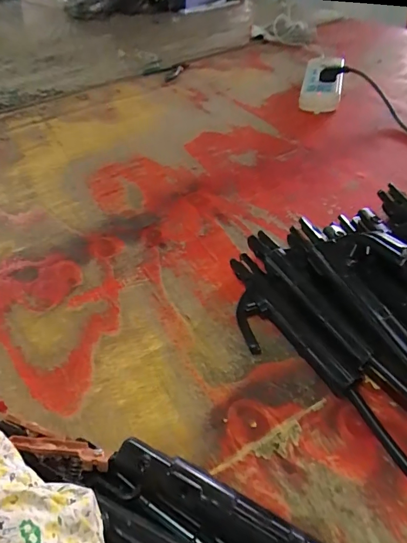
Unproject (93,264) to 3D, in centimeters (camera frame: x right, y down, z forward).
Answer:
(-14.5, -0.9, 52.4)

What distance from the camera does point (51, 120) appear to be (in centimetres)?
83.9

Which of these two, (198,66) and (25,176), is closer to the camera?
(25,176)

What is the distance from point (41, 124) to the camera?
0.835 m

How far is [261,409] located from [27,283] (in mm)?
335

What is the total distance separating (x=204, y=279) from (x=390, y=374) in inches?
8.76

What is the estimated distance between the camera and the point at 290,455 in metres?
0.342

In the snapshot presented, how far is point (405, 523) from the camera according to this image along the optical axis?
0.987ft

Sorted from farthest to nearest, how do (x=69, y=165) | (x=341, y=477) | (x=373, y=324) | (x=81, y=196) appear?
(x=69, y=165) > (x=81, y=196) > (x=373, y=324) > (x=341, y=477)

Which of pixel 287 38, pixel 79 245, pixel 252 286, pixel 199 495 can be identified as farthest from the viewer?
pixel 287 38

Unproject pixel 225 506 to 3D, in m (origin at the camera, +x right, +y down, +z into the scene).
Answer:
(0.016, 0.165, 0.281)

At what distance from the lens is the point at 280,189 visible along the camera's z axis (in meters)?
0.594

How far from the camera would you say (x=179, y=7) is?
1.454 meters

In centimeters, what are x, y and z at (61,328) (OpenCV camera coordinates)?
(-16.2, 6.5, 45.5)

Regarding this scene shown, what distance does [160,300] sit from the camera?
1.562 feet

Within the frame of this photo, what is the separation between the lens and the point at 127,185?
0.648 m

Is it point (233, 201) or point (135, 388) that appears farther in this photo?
point (233, 201)

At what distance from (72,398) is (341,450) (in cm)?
25.5

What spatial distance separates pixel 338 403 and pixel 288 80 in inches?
32.05

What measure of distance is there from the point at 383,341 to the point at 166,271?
25.9 centimetres

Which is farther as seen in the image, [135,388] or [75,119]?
[75,119]

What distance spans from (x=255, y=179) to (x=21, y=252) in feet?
1.186

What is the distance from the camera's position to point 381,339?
362 mm
